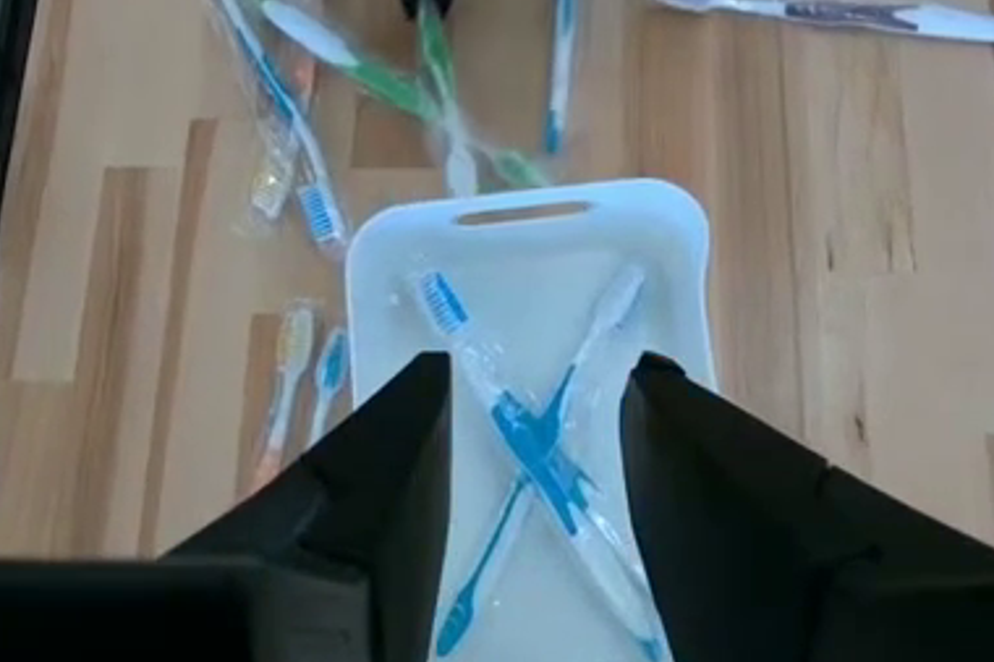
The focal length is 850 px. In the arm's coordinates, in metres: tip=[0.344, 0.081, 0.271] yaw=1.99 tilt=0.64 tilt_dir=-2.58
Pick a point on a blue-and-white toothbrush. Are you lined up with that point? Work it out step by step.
Blue-and-white toothbrush: pixel (553, 474)
Spot straight below the gripper: (548, 457)
Error right in the picture ≈ 0.001 m
Error up in the picture ≈ -0.007 m
Picture right, in the arm's axes = (cos(yaw), sin(yaw)) = (cos(1.99), sin(1.99)) = (-0.407, 0.913)
Picture up, in the arm's axes = (-sin(yaw), cos(yaw)) = (-0.913, -0.407)
Move = error right × picture right + error up × picture up = 0.001 × (-0.407, 0.913) + (-0.007) × (-0.913, -0.407) = (0.006, 0.004) m
Target = tip + move = (0.344, 0.081) + (0.006, 0.004) = (0.350, 0.085) m
Distance to move = √(0.006² + 0.004²) = 0.007 m
Lined up (within 0.02 m)? 0.007 < 0.02, so yes
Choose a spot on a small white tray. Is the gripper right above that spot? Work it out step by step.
Small white tray: pixel (529, 249)
Spot straight below the gripper: (548, 457)
Error right in the picture ≈ -0.006 m
Error up in the picture ≈ 0.089 m
Picture right, in the arm's axes = (cos(yaw), sin(yaw)) = (cos(1.99), sin(1.99)) = (-0.407, 0.913)
Picture up, in the arm's axes = (-sin(yaw), cos(yaw)) = (-0.913, -0.407)
Move = error right × picture right + error up × picture up = -0.006 × (-0.407, 0.913) + 0.089 × (-0.913, -0.407) = (-0.079, -0.042) m
Target = tip + move = (0.344, 0.081) + (-0.079, -0.042) = (0.265, 0.039) m
Distance to move = √((-0.079)² + (-0.042)²) = 0.089 m
Lined up (within 0.02 m)? 0.089 ≥ 0.02, so no
